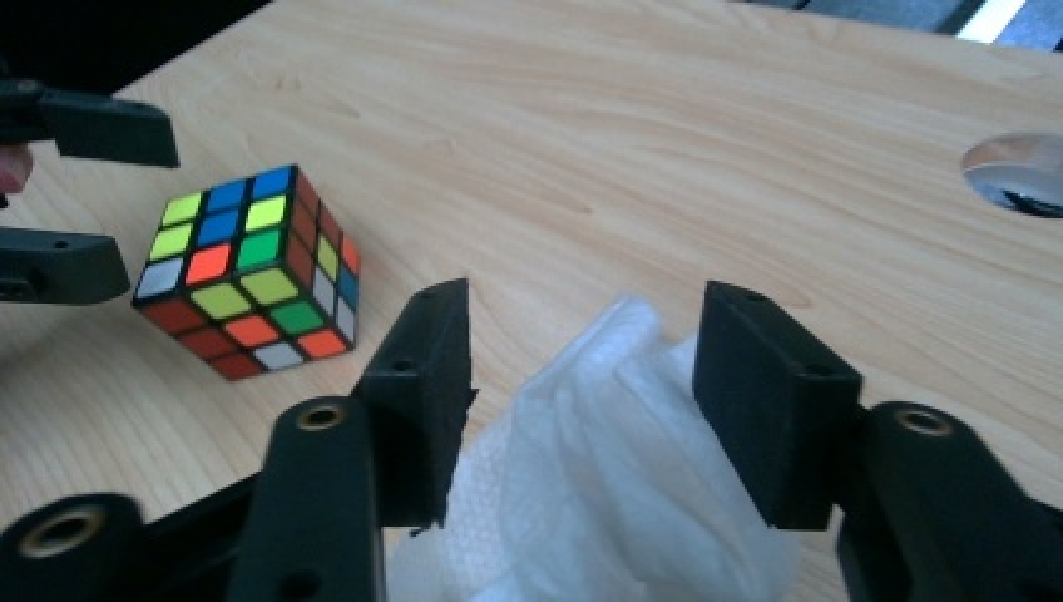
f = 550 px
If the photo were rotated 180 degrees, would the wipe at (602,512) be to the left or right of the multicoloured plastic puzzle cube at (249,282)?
left
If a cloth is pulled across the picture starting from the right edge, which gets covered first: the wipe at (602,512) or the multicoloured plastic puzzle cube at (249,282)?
the wipe
